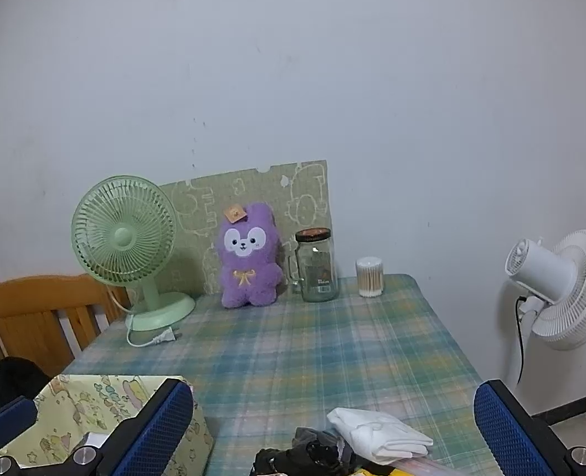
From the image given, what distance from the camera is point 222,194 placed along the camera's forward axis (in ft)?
2.577

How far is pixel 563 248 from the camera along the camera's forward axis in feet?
2.079

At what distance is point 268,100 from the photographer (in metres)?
0.734

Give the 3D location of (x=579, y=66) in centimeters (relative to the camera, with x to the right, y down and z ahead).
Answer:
(78.2, -54.4, 62.8)

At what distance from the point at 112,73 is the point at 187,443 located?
86.3cm

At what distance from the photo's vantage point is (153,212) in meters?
0.621

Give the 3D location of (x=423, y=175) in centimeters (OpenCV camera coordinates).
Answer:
(29.8, -15.3, 74.6)

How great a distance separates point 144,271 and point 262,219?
277 mm

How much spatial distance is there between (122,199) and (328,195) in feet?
1.456

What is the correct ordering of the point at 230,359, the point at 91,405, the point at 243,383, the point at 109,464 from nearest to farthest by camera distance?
the point at 109,464 < the point at 91,405 < the point at 243,383 < the point at 230,359

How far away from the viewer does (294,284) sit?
0.803 meters

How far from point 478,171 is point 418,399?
600mm

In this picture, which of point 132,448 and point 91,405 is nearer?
point 132,448

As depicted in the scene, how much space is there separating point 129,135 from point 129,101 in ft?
0.301

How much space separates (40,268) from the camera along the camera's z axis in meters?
0.853

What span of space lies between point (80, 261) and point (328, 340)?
1.651 feet

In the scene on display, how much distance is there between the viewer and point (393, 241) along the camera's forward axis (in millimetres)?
784

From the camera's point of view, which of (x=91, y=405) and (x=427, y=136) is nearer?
(x=91, y=405)

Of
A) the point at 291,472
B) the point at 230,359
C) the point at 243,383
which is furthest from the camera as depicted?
the point at 230,359

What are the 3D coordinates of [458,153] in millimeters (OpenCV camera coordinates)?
(384, -213, 727)

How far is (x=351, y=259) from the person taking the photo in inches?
31.50

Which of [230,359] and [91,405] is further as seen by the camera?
[230,359]

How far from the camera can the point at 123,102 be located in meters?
0.746
